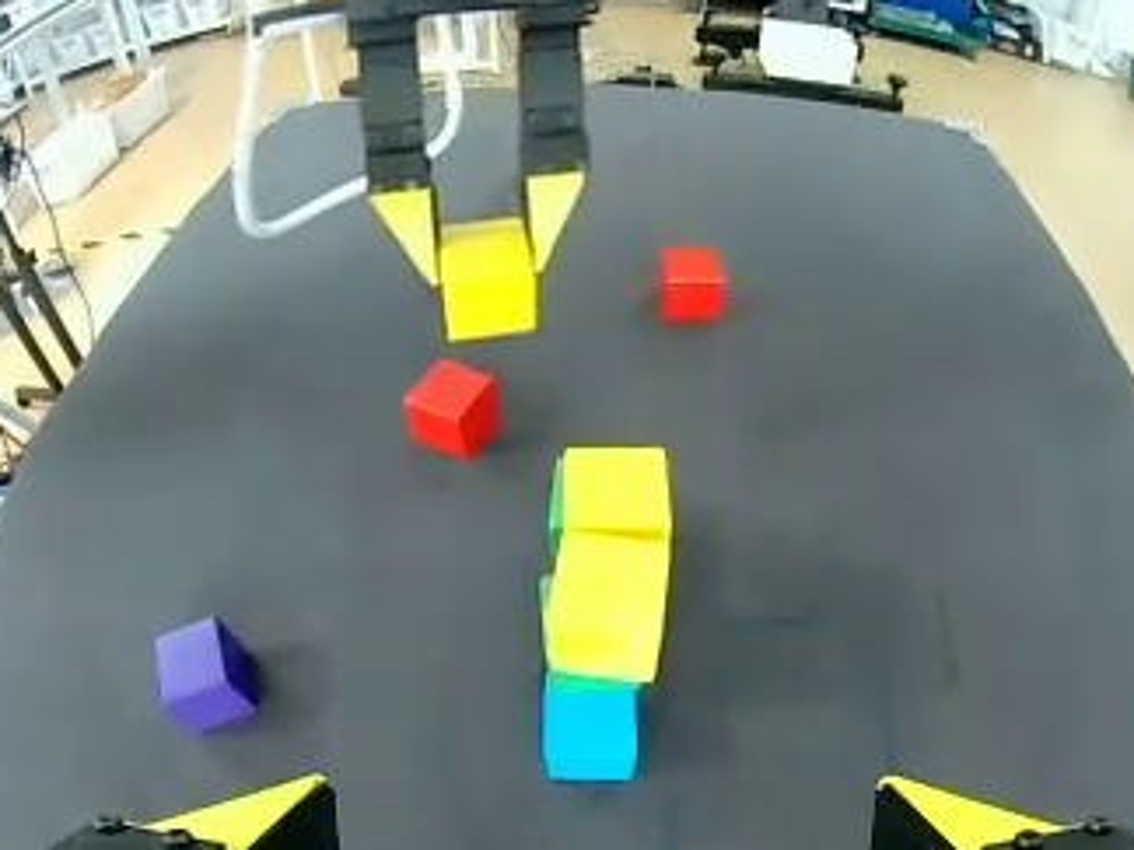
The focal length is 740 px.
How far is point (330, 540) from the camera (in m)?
0.306
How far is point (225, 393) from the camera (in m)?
0.358
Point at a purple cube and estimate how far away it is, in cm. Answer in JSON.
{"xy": [208, 680], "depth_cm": 23.3}
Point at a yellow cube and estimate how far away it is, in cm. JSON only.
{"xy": [488, 278], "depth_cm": 23.1}
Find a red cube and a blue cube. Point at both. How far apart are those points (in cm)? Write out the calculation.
Red cube: pixel (456, 400), depth ≈ 31.6 cm
Blue cube: pixel (589, 722), depth ≈ 23.4 cm
Offset across the image ≈ 13.5 cm
Depth offset = 31.6 - 23.4 = 8.2 cm
Total distance = sqrt(offset across the image^2 + depth offset^2) = sqrt(13.5^2 + 8.2^2) = 15.8 cm
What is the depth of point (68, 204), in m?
2.022
